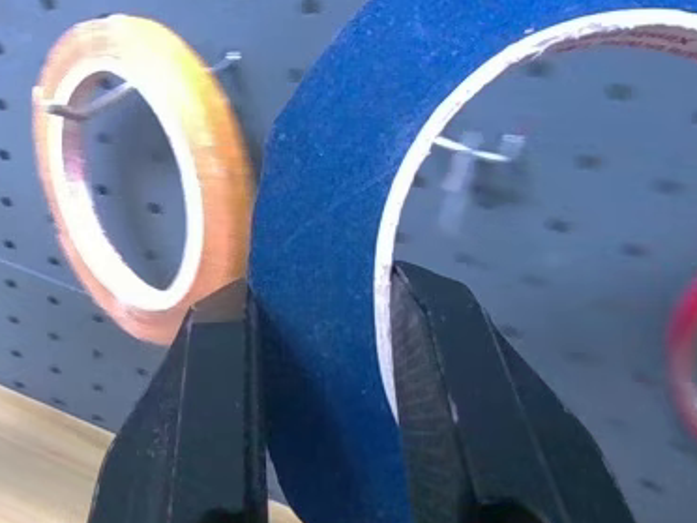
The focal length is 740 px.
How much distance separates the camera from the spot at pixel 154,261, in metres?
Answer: 0.300 m.
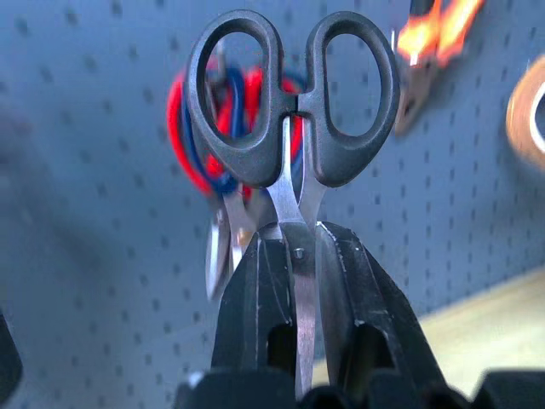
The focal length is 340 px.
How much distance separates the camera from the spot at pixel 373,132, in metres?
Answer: 0.101 m.
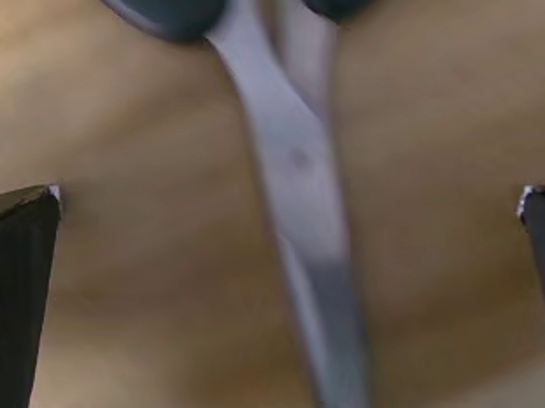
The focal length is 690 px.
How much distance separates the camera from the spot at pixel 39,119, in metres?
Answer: 0.108 m.
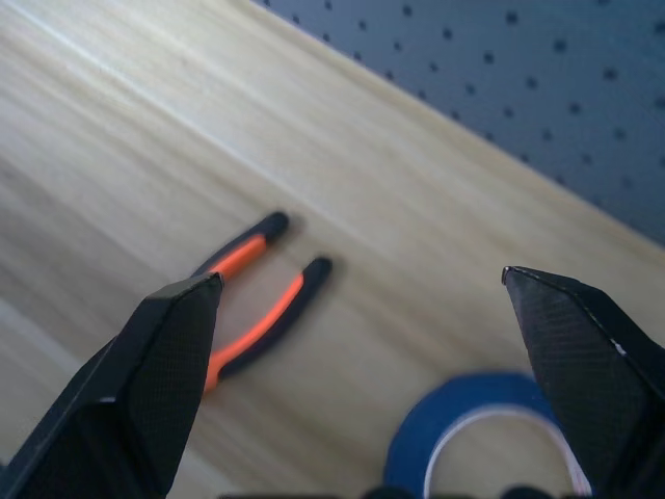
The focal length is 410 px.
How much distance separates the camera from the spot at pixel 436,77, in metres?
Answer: 0.236 m.
